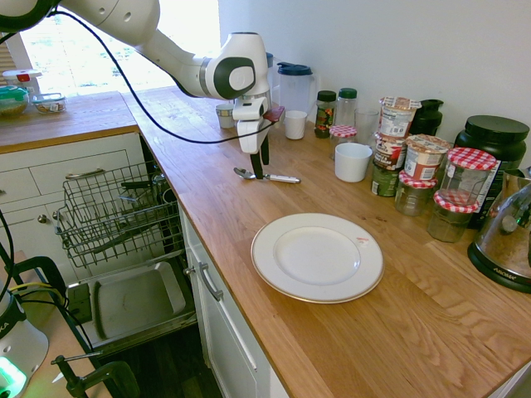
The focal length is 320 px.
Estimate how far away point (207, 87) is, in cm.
67.4
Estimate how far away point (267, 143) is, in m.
0.89
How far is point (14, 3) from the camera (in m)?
0.35
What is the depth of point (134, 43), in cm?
54.0
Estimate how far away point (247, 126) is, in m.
0.73
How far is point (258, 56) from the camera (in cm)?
70.9
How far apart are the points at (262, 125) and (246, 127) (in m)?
0.09
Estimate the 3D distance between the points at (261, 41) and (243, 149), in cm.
24.1
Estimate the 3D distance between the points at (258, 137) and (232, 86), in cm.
14.7
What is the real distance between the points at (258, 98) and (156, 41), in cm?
24.2
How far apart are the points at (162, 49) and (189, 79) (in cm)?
7.9
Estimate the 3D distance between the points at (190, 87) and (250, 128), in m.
0.16
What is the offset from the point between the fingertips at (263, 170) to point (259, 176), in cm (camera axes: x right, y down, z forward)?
-1.1, 1.9, -4.4
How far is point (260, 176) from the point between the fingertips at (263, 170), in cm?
5.0
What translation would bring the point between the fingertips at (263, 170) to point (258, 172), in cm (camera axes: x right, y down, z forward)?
-1.3, 0.9, -5.3
